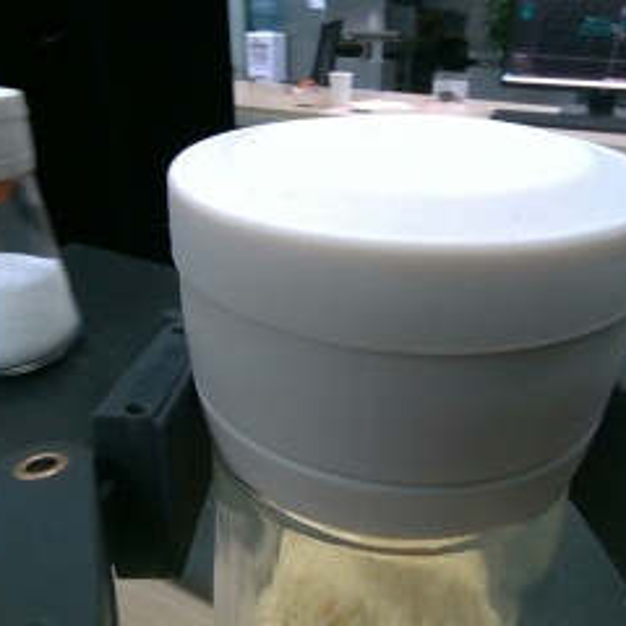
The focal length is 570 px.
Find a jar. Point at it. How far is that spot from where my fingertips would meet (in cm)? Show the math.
Where the fingertips would meet: pixel (373, 346), depth ≈ 11.2 cm
Jar: pixel (416, 379), depth ≈ 4.9 cm
Forward = object depth - fingertip depth = 4.9 - 11.2 = -6.3 cm
Right of the fingertips ≈ -0.1 cm
Down from the fingertips ≈ -0.1 cm
Total distance = √(forward² + right² + down²) = √((-6.3)² + (-0.1)² + (-0.1)²) = 6.3 cm
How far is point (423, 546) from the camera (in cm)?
6.2
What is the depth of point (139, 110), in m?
1.189
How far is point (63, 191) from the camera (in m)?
1.235
